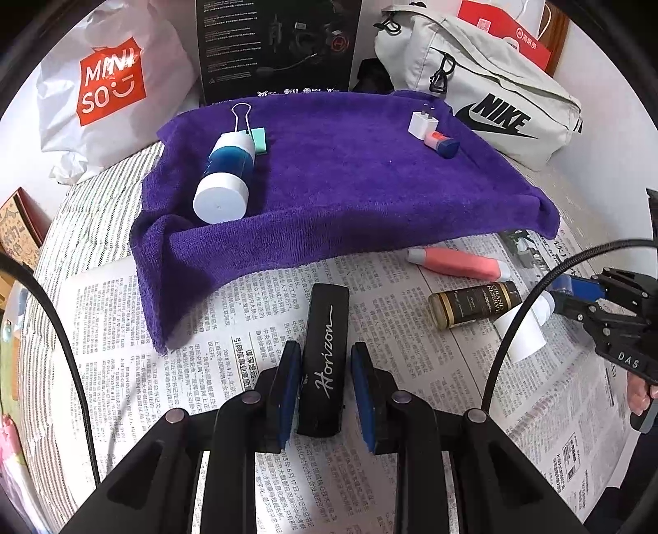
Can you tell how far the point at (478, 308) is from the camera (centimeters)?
Looks like 13.5 cm.

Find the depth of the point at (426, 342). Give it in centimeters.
I'd say 13.3 cm.

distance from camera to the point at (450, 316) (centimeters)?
The point at (450, 316) sits about 13.1 cm away.

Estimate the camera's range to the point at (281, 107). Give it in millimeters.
Roughly 227 mm.

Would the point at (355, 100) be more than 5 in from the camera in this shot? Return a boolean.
True

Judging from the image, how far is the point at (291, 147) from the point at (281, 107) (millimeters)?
About 71 mm.

